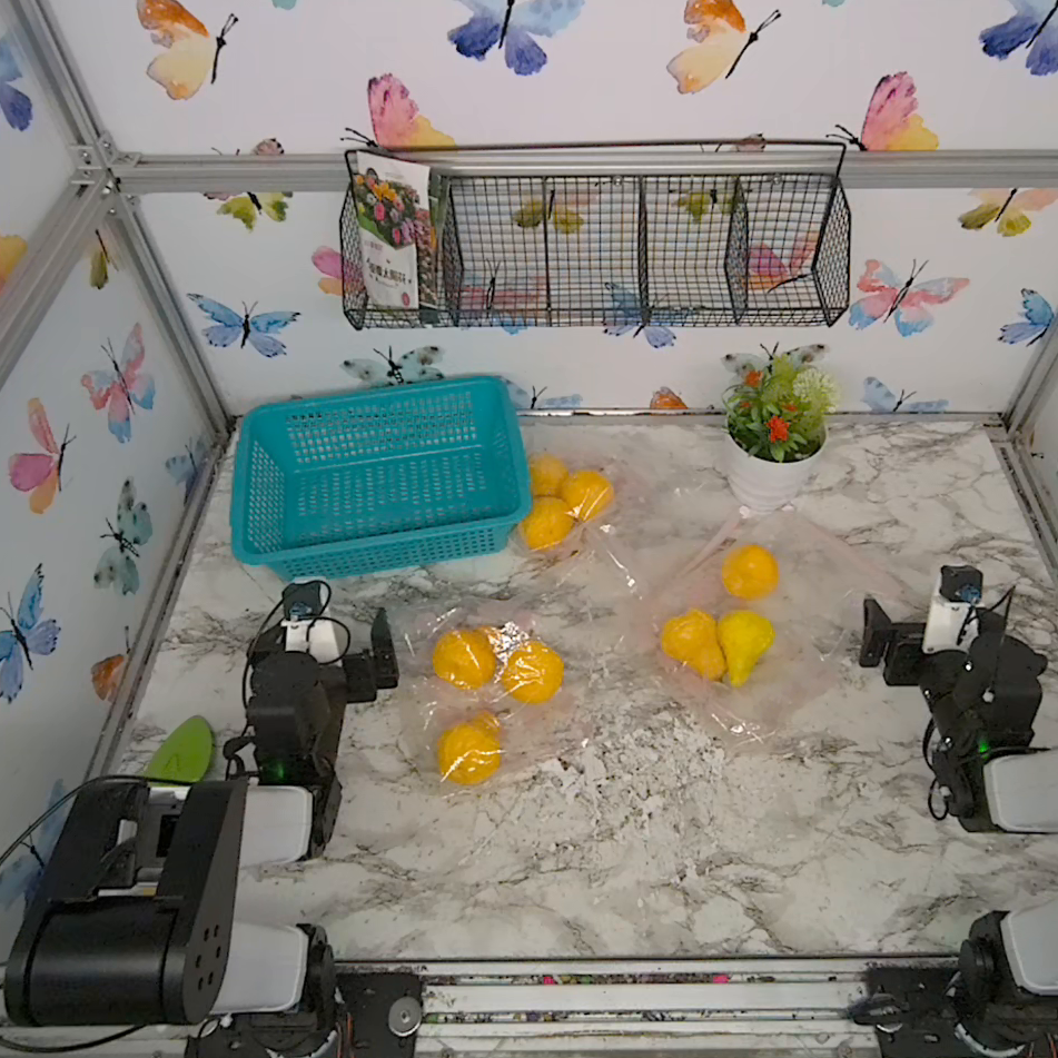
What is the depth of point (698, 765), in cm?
90.7
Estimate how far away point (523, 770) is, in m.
0.899
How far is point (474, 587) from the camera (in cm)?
105.0
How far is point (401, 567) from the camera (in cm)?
105.4
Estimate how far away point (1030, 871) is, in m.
0.840
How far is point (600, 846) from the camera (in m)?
0.853
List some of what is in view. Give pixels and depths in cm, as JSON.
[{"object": "clear bag of lemons front", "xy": [487, 689], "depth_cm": 90.4}, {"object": "white pot artificial plant", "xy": [778, 426], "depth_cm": 101.4}]
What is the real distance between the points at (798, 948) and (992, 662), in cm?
33.0
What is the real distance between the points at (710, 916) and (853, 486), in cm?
60.1
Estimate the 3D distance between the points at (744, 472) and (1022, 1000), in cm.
61.1
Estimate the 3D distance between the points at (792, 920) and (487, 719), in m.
0.361
